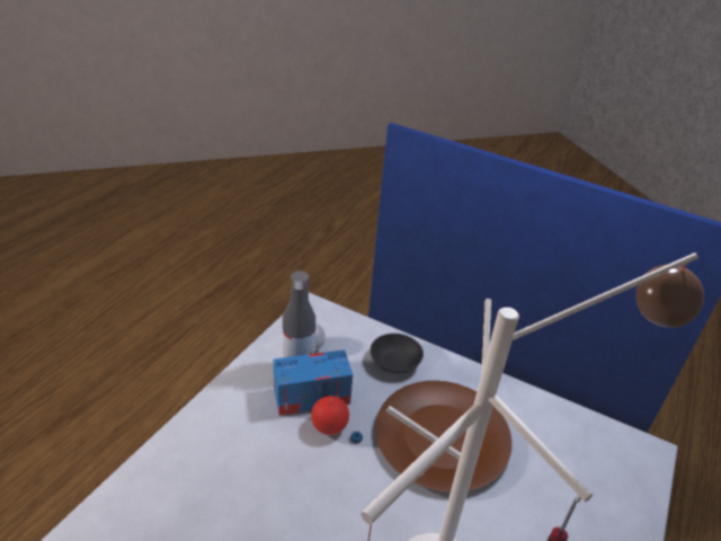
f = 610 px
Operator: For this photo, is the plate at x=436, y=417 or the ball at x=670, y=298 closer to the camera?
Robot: The ball.
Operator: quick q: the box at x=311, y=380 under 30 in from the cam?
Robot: No.
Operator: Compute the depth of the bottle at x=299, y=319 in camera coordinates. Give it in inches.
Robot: Roughly 42.5 in.
